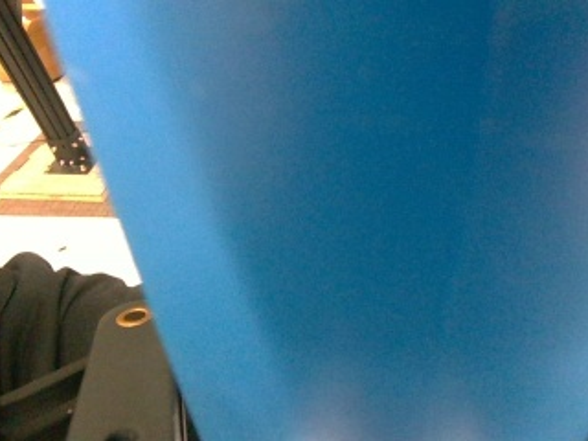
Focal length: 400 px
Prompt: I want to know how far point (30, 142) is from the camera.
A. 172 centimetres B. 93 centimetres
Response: A

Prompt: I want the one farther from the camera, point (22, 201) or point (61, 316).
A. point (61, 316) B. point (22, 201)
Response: B

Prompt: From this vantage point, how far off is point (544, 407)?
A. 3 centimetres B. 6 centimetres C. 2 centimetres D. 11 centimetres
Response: B

